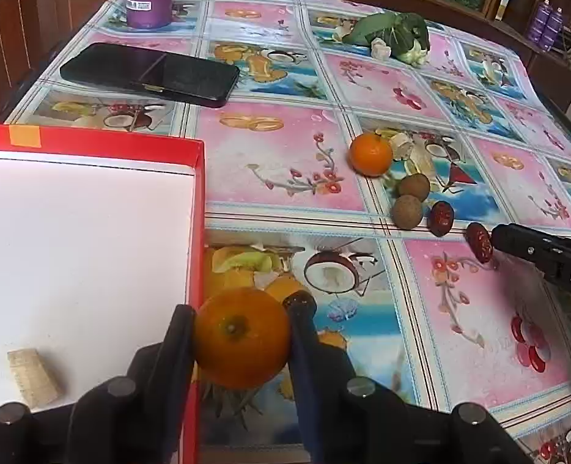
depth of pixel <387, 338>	0.200 meters
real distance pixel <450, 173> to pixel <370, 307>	0.179 meters
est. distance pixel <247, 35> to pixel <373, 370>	0.429 meters
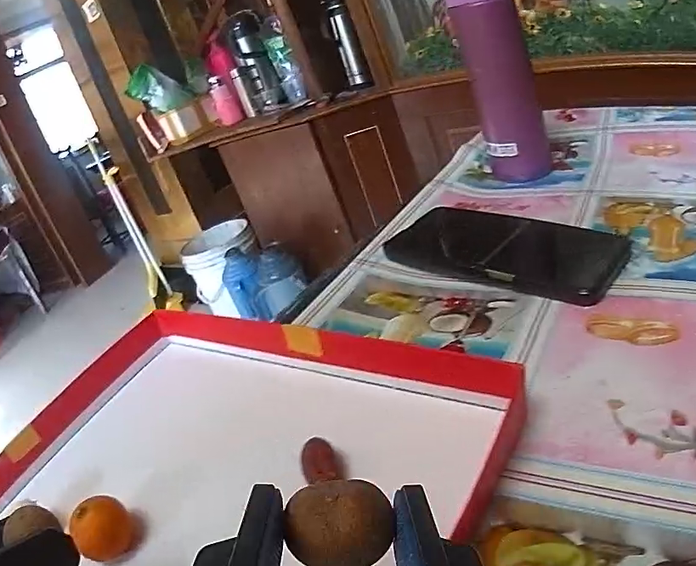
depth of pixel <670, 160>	0.425 meters
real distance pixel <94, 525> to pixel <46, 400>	2.369 meters
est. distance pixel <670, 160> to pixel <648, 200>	0.101 meters
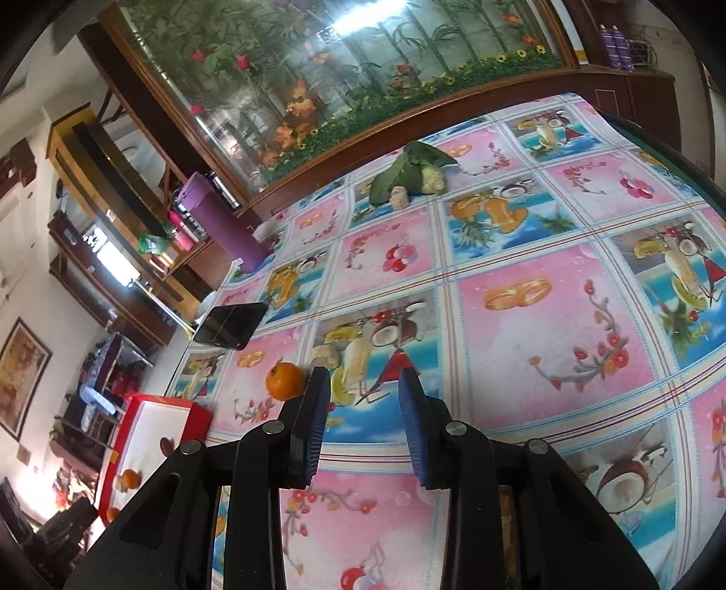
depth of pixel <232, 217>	0.466 meters
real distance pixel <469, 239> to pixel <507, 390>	0.156 meters
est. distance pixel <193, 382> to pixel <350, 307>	0.287 meters
